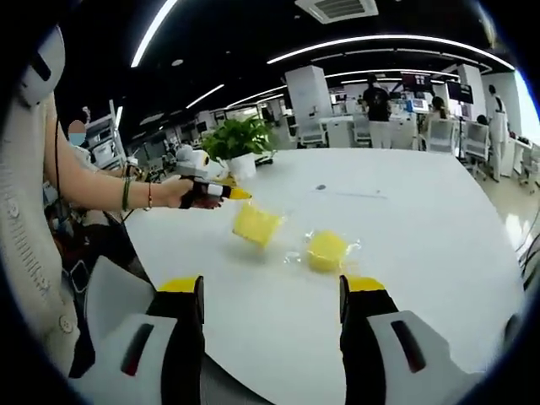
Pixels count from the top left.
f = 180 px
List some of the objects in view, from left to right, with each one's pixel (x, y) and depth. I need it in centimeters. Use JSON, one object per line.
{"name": "black computer monitor", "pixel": [202, 126], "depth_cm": 552.0}
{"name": "green potted plant", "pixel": [236, 143], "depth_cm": 79.7}
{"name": "white office chair", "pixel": [310, 132], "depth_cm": 329.6}
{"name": "white office chair", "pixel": [361, 123], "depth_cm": 260.6}

